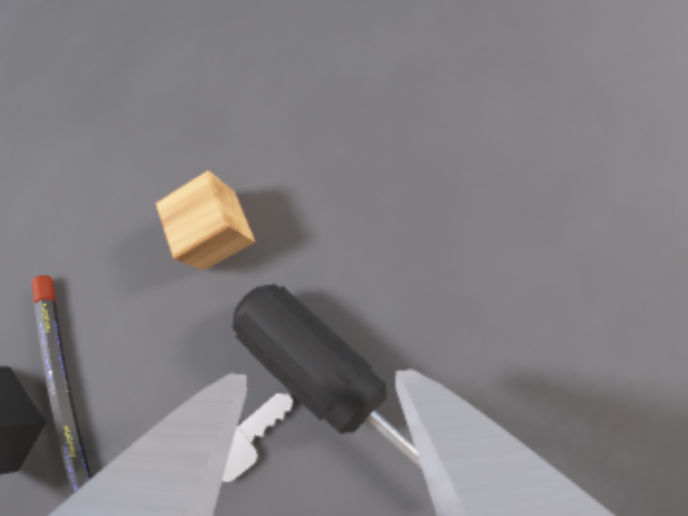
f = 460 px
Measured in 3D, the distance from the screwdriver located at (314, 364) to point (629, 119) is 6 in.
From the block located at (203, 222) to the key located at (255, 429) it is 3 in.
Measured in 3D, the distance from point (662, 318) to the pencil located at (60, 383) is 9 in.
